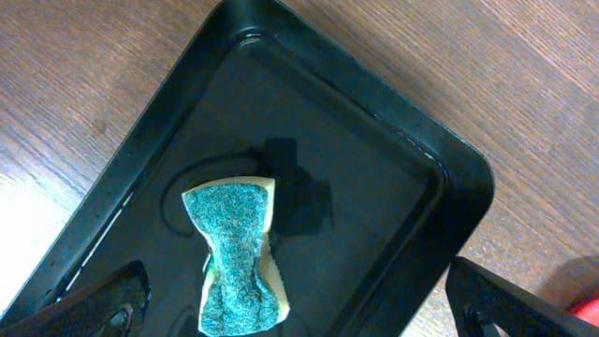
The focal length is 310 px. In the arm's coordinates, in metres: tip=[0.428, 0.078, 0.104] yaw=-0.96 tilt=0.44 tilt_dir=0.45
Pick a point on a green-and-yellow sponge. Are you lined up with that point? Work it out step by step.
Green-and-yellow sponge: pixel (234, 248)
Going straight down, the gripper lands at: (286, 216)
Error right in the image ≈ -0.030 m
Error up in the image ≈ -0.013 m
Image right, in the arm's axes = (cos(yaw), sin(yaw)) = (cos(-0.96), sin(-0.96)) = (0.574, -0.819)
Image up, in the arm's axes = (-sin(yaw), cos(yaw)) = (0.819, 0.574)
Move = error right * image right + error up * image up = -0.030 * (0.574, -0.819) + (-0.013) * (0.819, 0.574) = (-0.028, 0.017) m
New position = tip + move = (0.428, 0.078) + (-0.028, 0.017) = (0.400, 0.095) m
Distance to move = sqrt((-0.028)^2 + 0.017^2) = 0.033 m
Lined up (within 0.02 m)? 0.033 >= 0.02, so no
